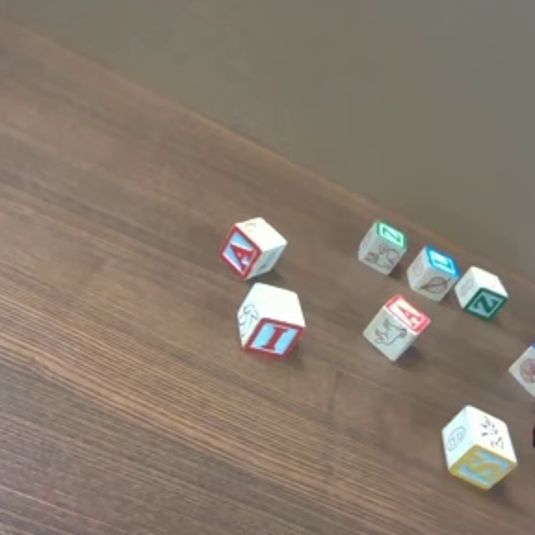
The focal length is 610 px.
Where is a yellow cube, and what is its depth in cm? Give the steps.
Location: (480, 446)
Opposite edges: (452, 474), (504, 422)
Apparent span = sqrt((504 - 452)^2 + (474 - 422)^2) = 74 px
True span ≈ 4.5 cm
Depth = focal length * true span / apparent span = 610 * 4.5 / 74 = 37.1 cm
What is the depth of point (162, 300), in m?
0.366
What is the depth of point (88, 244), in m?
0.378
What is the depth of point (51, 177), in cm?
41.8
